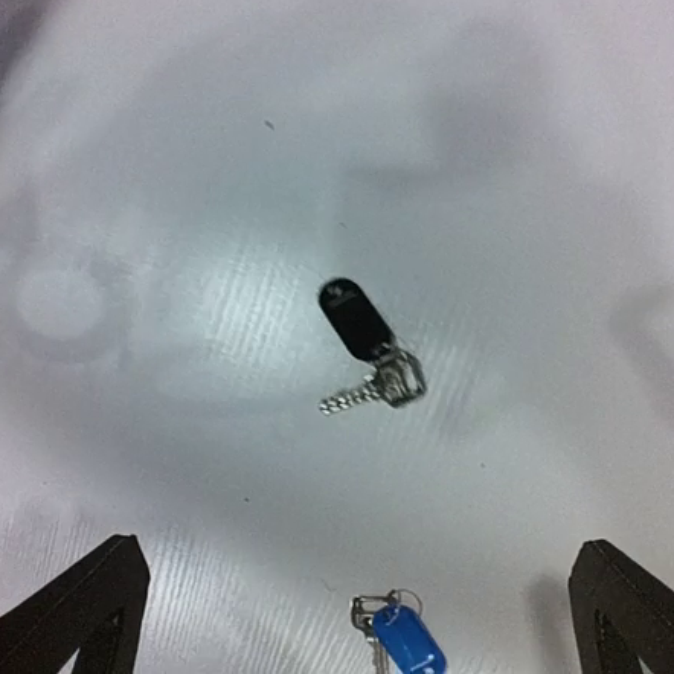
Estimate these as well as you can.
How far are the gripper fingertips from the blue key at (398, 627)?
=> roughly 6.4 inches
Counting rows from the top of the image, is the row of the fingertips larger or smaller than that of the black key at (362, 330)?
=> larger
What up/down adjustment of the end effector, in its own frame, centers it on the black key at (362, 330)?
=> down by 1.2 inches
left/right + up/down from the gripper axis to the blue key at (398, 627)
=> right by 0.7 inches, down by 5.7 inches
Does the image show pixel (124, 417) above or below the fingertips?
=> above
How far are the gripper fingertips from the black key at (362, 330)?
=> roughly 6.5 inches
